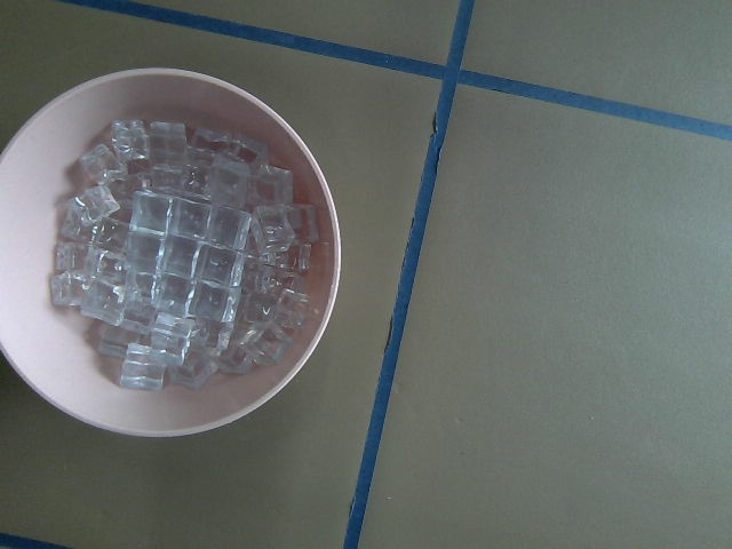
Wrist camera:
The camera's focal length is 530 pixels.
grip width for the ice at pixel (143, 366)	25 millimetres.
